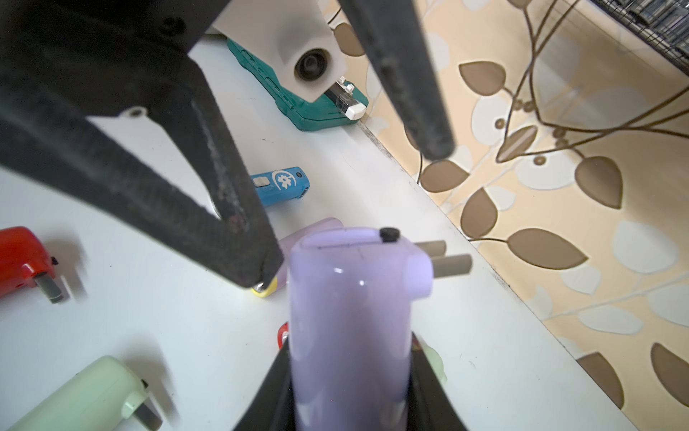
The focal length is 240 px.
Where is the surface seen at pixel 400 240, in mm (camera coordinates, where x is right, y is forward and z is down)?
(17, 80, 9)

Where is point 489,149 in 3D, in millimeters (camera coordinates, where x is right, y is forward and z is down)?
(262, 455, -108)

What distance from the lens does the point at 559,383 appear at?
1.240ft

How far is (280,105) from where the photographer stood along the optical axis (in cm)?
42.9

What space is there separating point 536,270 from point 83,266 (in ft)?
2.07

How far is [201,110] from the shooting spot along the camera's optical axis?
77 millimetres

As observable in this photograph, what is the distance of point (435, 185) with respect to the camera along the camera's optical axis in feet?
1.76

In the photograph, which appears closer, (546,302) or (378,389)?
(378,389)

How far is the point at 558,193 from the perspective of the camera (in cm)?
41.1

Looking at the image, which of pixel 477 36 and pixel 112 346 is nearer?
pixel 112 346

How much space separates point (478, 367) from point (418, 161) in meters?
0.37

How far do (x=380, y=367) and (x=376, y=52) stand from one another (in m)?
0.07

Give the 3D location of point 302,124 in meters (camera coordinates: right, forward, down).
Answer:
(-0.083, 0.419, -0.141)

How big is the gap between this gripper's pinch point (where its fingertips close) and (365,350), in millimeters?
33

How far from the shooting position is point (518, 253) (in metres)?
0.47

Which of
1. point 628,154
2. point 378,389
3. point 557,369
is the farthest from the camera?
point 557,369

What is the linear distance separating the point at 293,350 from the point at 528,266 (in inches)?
21.33

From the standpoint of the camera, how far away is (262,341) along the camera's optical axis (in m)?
0.21

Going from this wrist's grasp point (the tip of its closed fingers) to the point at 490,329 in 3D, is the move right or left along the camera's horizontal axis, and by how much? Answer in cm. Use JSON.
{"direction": "right", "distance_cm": 21.6}

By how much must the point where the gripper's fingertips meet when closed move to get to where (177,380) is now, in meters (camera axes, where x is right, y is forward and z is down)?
(-0.125, 0.078, 0.063)

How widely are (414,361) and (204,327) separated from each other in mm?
192

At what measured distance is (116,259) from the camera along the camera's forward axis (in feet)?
0.65

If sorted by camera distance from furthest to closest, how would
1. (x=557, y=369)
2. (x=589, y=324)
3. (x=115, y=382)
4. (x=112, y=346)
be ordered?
(x=589, y=324), (x=557, y=369), (x=112, y=346), (x=115, y=382)

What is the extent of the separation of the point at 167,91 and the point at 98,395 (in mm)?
167

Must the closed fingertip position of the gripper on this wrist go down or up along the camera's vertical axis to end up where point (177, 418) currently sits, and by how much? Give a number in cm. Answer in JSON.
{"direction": "down", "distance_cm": 8.0}

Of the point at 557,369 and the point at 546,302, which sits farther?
the point at 546,302

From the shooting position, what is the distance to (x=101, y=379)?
14.0cm
